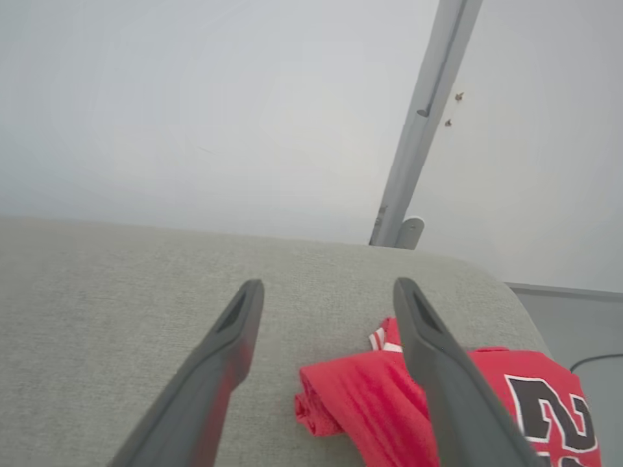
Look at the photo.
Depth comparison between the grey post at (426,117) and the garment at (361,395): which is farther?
The grey post is farther.
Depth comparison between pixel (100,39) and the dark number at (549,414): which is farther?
Pixel (100,39) is farther.
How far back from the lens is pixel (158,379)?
It's about 23.9 centimetres away.
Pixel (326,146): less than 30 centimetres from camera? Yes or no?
No.
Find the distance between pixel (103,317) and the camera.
27.3 centimetres from the camera.
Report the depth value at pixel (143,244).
That's 35.0 centimetres.
